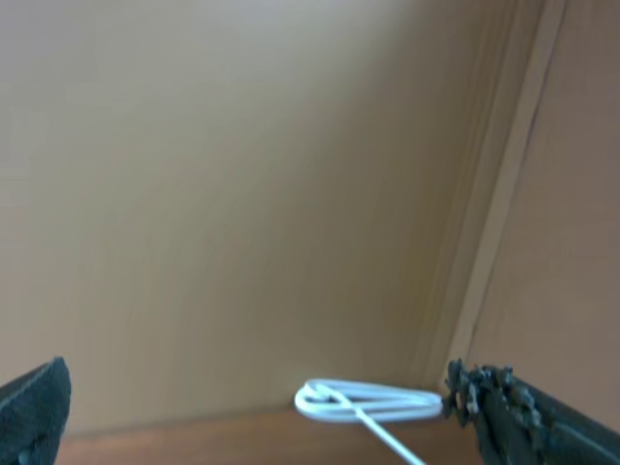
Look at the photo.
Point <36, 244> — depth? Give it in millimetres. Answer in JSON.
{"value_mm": 400}
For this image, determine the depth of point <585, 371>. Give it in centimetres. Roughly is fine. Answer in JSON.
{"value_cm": 48}
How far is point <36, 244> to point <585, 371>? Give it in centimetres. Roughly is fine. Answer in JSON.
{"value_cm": 60}
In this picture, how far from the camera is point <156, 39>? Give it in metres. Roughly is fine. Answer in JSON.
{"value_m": 0.38}
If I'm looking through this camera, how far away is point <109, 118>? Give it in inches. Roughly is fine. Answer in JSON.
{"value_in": 15}
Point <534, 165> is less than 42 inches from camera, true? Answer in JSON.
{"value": true}
